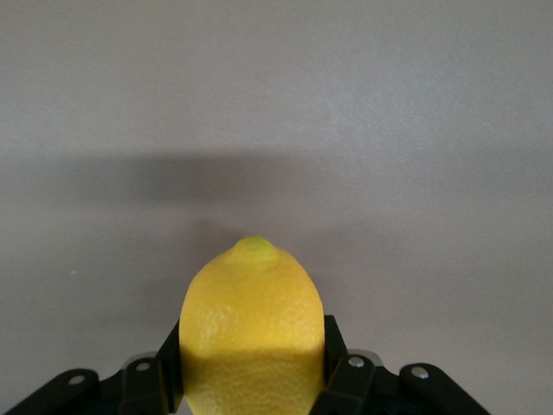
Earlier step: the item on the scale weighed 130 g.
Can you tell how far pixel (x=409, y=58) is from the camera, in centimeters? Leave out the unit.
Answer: 18.0
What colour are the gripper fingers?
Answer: Black
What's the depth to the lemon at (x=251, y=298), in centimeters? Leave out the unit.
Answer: 11.9
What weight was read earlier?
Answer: 130 g
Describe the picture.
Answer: A yellow lemon is held between the black fingers of a gripper in front of a plain grey surface.
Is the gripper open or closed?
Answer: Closed around an object
